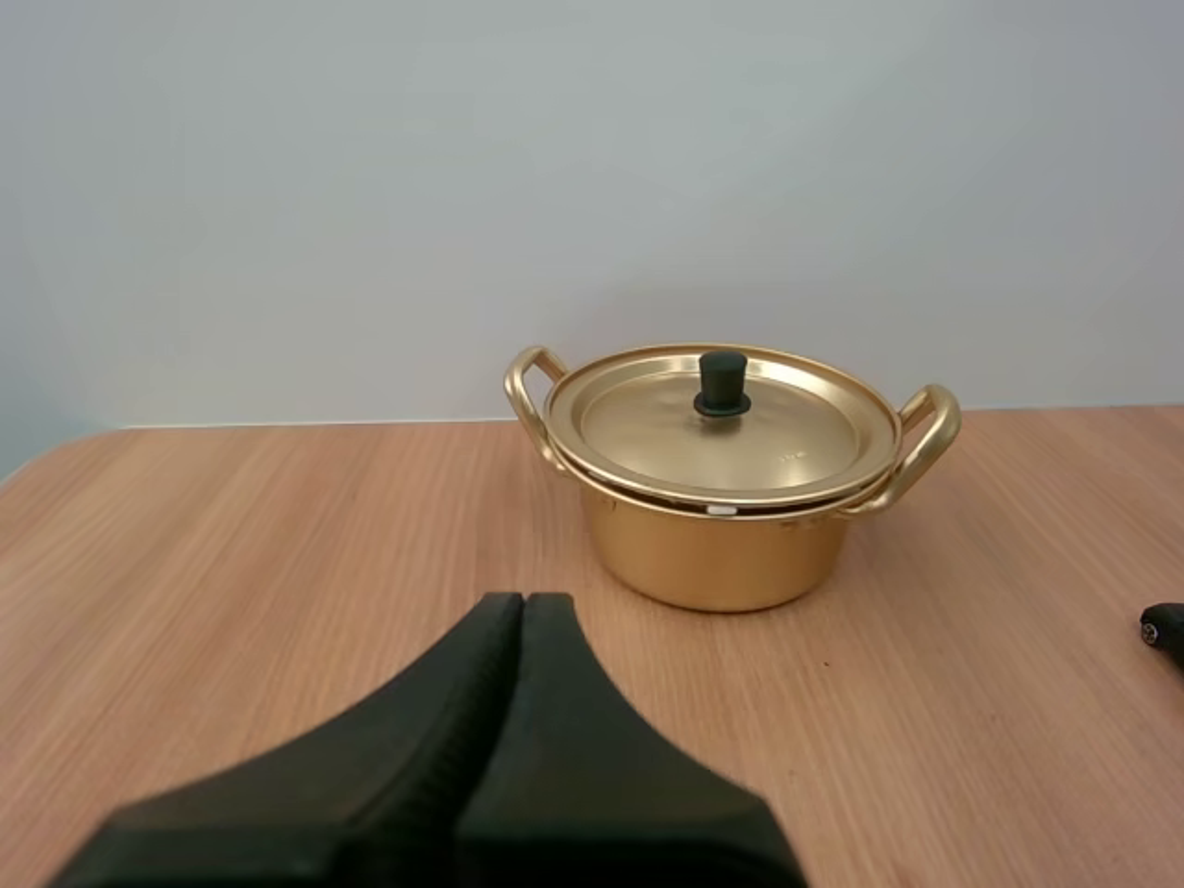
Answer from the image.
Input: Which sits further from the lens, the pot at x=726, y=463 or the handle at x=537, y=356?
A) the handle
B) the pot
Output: A)
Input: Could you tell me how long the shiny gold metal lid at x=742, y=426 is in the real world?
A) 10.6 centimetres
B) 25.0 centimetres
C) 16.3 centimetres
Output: C)
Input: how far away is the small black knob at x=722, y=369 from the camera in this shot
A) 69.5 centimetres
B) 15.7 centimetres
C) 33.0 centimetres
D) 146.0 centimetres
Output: C)
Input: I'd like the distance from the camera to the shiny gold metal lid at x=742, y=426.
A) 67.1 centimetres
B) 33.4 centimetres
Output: B)
